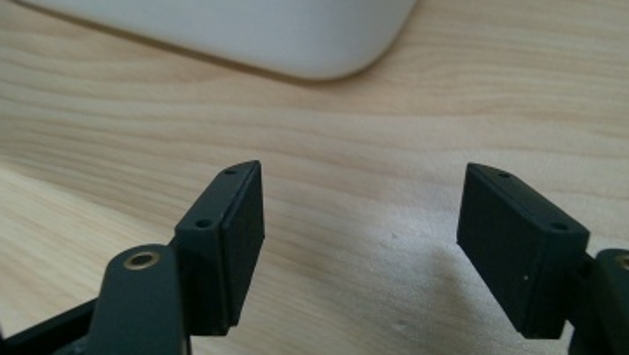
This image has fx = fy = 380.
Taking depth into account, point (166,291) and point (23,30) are 21 centimeters apart.
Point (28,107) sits 17 centimeters from the camera.
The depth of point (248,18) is 14 centimeters.
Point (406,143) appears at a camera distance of 14 centimeters.
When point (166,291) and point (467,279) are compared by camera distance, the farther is point (467,279).
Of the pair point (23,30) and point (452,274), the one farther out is point (23,30).
